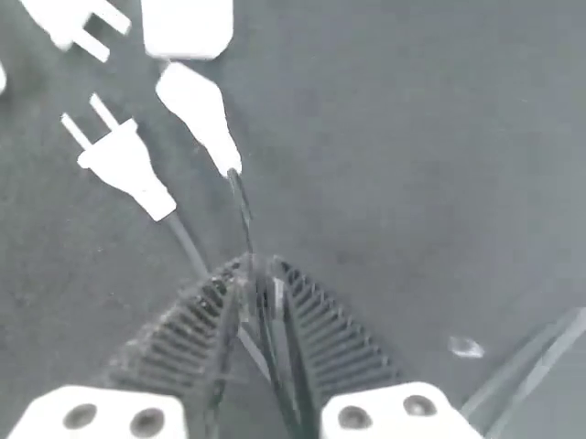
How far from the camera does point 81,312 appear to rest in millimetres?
183

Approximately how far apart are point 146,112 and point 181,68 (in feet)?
0.077

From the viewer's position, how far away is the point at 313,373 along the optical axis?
0.087m

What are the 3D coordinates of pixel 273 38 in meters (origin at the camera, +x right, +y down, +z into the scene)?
(-0.007, -0.077, 0.184)

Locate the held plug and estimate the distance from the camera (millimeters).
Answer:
(193, 104), 180 millimeters

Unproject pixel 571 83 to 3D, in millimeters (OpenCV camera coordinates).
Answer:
(161, -74, 236)

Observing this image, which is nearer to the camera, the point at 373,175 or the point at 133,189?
the point at 133,189

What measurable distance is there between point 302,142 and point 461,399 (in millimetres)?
190

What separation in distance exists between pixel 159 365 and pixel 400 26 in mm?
185

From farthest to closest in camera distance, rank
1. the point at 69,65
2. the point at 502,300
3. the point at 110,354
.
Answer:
1. the point at 502,300
2. the point at 110,354
3. the point at 69,65

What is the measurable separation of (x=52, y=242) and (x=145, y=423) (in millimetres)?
127

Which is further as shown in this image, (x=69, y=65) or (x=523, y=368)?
(x=523, y=368)

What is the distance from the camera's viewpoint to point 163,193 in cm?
18.2

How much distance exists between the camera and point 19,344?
178 millimetres

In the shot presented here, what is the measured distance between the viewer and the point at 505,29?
21.7 centimetres

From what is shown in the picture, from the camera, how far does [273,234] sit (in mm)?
202

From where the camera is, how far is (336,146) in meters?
0.203

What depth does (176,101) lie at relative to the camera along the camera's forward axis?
17.7 cm
